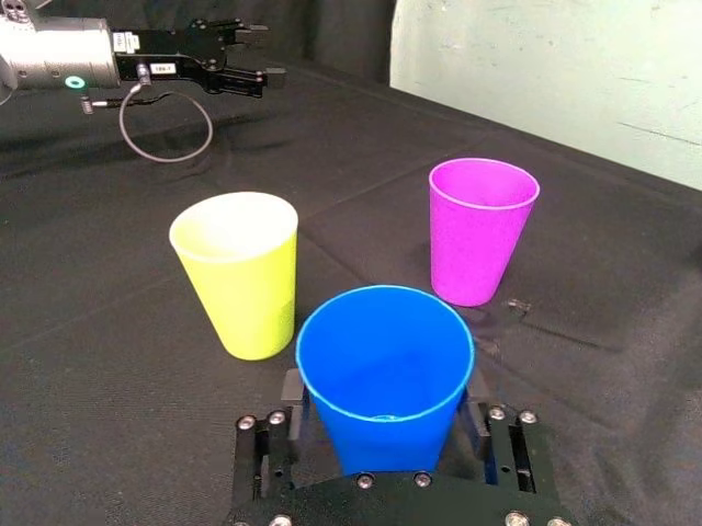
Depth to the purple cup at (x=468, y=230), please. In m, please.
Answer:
Roughly 0.244 metres.
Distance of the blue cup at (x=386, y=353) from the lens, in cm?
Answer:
Maybe 19.6 centimetres.
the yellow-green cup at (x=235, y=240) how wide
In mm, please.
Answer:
Probably around 56 millimetres.
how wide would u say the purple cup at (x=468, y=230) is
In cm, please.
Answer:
Around 5.2 centimetres across.
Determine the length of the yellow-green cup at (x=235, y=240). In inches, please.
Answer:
around 3.6 inches
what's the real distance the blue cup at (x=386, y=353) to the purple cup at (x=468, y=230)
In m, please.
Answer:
About 0.092 metres, straight-line.
